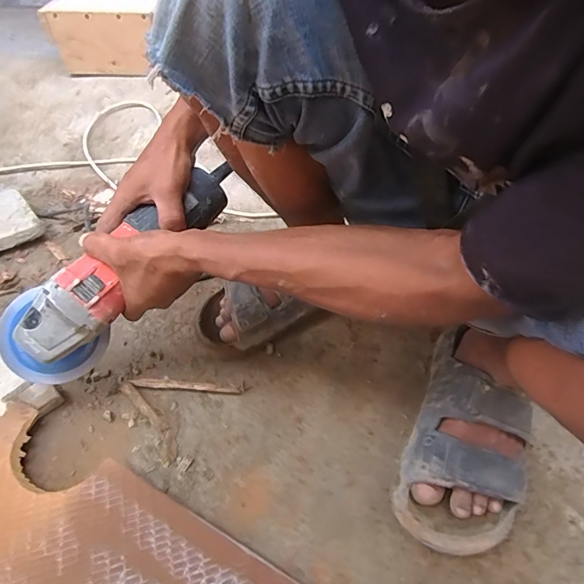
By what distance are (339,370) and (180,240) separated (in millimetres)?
268

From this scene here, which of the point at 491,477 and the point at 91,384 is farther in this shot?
the point at 91,384

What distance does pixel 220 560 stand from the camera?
37.3 cm

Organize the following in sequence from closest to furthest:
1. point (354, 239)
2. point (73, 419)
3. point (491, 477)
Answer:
point (354, 239), point (491, 477), point (73, 419)

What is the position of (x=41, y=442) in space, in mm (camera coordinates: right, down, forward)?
(-272, 164, 457)

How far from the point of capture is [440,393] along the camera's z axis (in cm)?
44.8

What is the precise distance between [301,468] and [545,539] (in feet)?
0.795

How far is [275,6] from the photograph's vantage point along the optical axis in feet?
0.693

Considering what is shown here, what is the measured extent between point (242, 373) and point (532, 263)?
0.388 metres

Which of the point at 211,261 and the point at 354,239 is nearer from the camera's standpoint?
the point at 354,239

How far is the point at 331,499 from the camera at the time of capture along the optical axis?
0.426m

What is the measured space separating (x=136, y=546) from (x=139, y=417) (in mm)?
135

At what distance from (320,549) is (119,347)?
33.4 cm

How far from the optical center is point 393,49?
0.214 meters

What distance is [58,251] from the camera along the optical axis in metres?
0.655

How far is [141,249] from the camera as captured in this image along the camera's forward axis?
370mm

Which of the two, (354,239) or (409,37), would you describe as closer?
(409,37)

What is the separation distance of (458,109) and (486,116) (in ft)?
0.045

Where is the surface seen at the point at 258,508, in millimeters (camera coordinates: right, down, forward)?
(-33, 214, 418)

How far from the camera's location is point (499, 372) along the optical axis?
0.396 m

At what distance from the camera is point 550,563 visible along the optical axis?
395 mm

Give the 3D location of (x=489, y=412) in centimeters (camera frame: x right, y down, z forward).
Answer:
(19.3, 11.8, 40.8)

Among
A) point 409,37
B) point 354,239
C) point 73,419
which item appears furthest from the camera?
point 73,419
